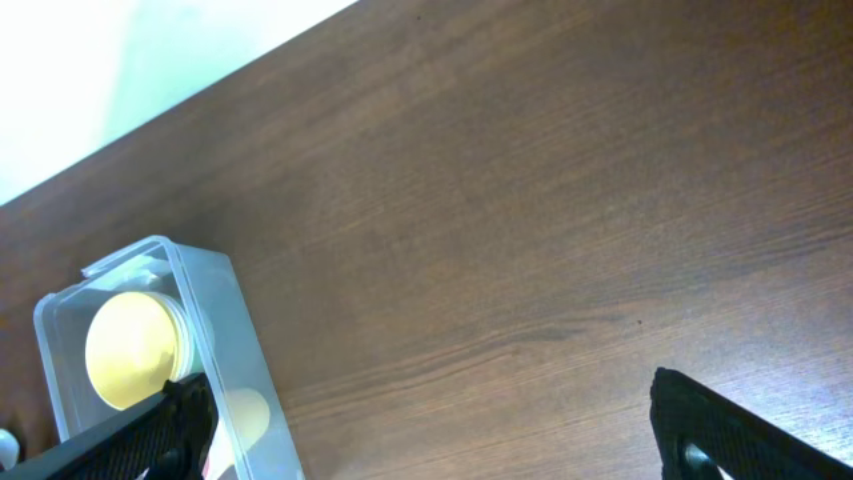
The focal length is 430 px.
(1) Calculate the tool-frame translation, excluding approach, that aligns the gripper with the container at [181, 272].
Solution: 231 mm left and 128 mm down
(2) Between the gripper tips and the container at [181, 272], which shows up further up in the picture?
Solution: the container at [181, 272]
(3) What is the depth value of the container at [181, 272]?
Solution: 408 mm
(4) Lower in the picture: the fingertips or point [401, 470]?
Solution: point [401, 470]
